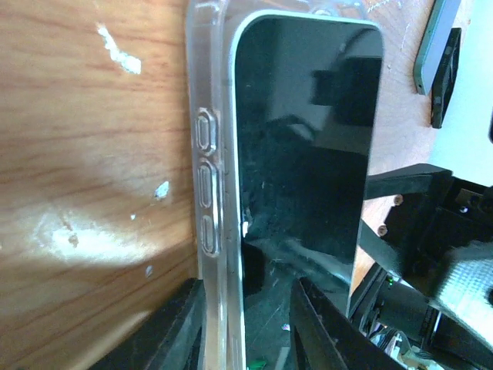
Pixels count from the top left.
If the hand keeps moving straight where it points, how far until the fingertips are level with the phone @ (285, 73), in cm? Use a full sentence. Ignoring sideways offset, the phone @ (285, 73) is ahead of the fingertips along the approach axis by 1.0 cm.
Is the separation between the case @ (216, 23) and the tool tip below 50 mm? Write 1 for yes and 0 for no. 0
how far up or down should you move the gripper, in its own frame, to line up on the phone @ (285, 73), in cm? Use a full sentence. For the arm to point straight at the phone @ (285, 73), its up/down shift in gripper coordinates is 6.5 cm up.
